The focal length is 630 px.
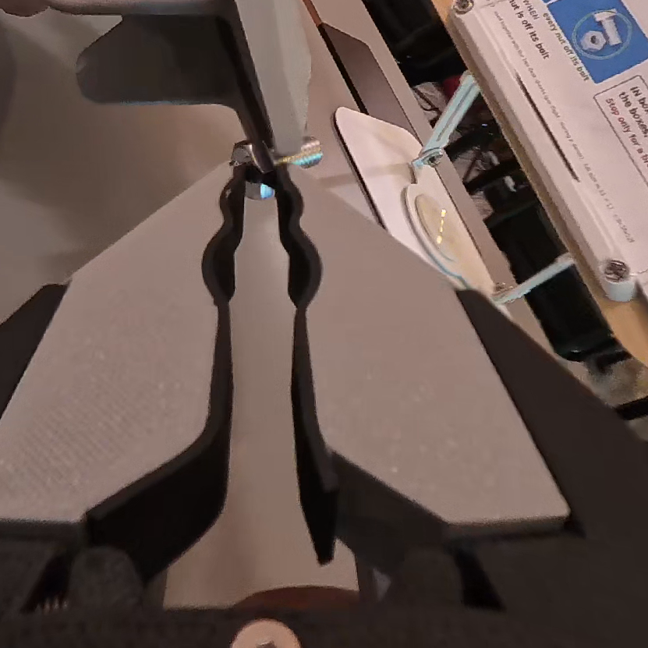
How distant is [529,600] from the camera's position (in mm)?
64

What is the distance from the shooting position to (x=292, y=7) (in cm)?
14.0

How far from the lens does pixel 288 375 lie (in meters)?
0.303

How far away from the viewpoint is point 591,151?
0.377m

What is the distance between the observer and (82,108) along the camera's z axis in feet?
0.849

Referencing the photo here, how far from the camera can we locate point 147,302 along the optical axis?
91 millimetres

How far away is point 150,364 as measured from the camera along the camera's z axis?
0.082 m

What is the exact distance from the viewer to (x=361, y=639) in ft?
0.184
